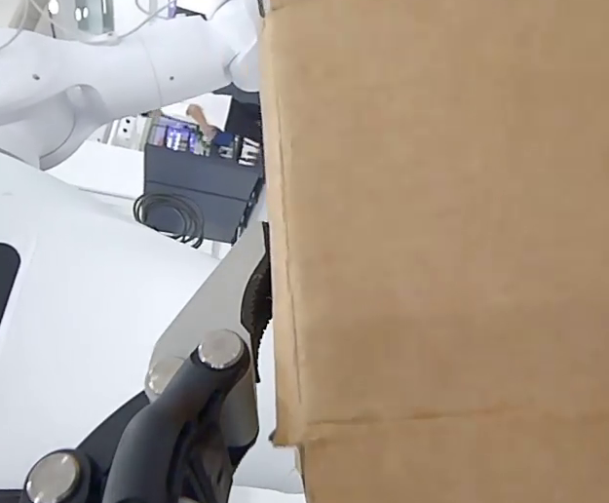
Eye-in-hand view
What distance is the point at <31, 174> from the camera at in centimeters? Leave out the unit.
36.9
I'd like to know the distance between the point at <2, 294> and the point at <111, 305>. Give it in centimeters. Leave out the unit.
7.1
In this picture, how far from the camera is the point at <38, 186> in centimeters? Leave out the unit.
36.3
